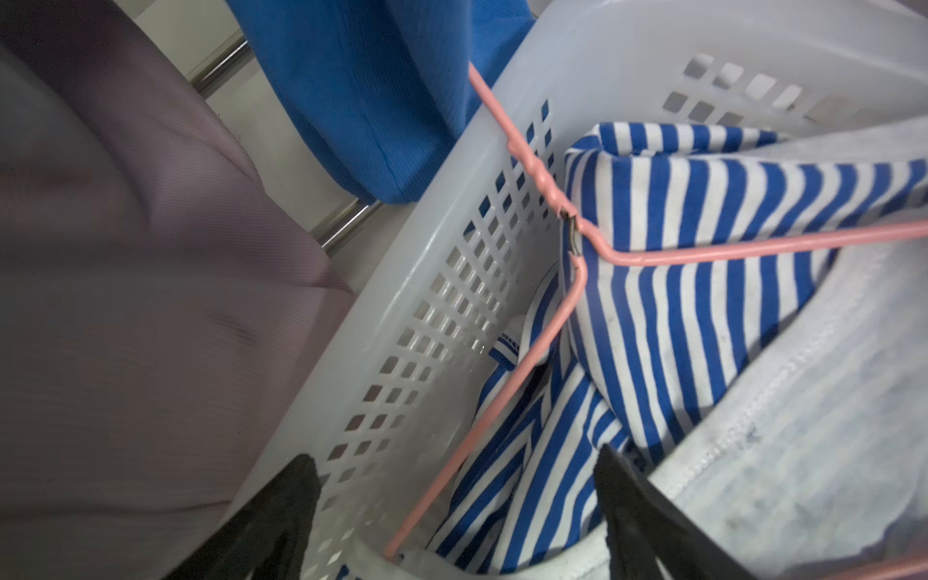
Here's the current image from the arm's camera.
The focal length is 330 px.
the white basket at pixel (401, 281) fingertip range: 5.6 cm.
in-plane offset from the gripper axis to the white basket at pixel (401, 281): 1.9 cm left; 4.1 cm up.
